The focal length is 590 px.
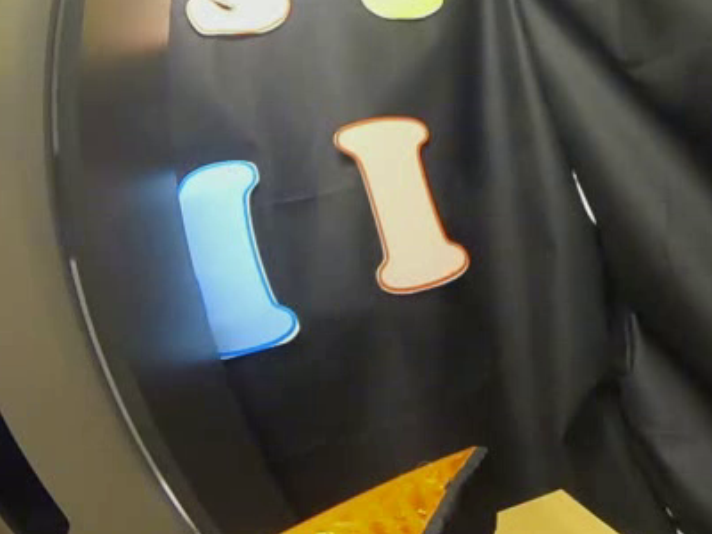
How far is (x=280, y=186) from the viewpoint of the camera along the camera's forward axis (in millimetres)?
818

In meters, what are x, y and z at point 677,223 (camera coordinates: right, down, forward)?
(0.456, -0.069, 0.710)

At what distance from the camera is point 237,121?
0.817 m

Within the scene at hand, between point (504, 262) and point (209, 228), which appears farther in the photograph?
point (504, 262)

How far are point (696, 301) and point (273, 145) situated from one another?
2.211ft

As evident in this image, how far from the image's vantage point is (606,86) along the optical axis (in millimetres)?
798

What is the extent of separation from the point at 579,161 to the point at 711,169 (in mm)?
266

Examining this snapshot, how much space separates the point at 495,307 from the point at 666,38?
54.6 centimetres

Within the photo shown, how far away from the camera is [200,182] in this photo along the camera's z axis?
0.779 metres

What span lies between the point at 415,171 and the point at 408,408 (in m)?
0.409

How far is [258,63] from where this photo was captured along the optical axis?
844 millimetres

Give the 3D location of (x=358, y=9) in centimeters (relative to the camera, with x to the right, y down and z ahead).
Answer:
(-3.4, -49.5, 91.2)

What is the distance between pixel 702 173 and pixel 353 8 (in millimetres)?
671

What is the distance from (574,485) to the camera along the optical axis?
2.869ft

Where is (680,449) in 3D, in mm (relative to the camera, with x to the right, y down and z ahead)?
(499, 362, 780)

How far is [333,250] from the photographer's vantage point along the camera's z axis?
82.3cm

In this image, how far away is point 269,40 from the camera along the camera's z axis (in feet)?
2.809

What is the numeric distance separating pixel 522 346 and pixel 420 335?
178mm

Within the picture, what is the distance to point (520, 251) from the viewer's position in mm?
906
